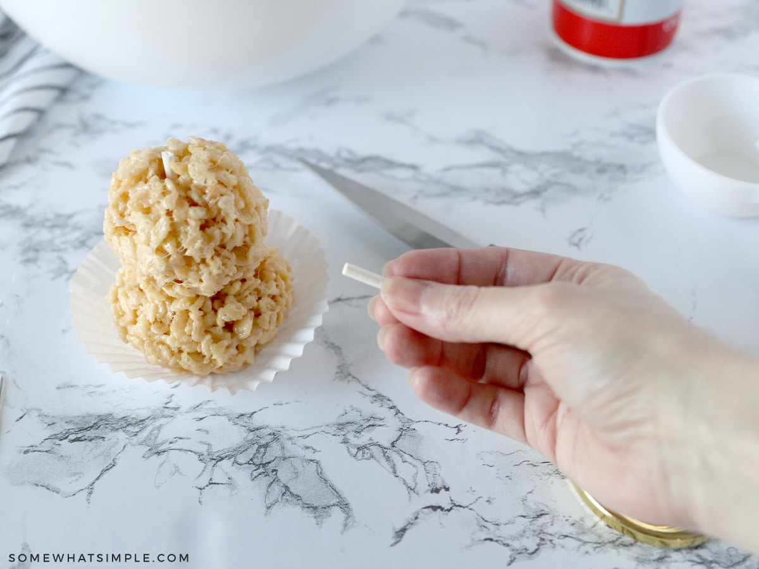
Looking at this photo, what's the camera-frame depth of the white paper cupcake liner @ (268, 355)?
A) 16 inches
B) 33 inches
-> A
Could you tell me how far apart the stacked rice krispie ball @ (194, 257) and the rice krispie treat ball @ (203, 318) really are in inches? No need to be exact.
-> 1 inch
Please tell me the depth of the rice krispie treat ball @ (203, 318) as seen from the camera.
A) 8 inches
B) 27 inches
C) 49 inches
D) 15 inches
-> D
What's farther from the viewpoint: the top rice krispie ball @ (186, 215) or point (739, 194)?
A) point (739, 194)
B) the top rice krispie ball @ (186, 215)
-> A
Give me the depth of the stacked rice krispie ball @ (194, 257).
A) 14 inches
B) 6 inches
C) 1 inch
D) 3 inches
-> A
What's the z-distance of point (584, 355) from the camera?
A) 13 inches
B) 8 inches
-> A
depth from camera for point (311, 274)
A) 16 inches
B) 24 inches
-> A
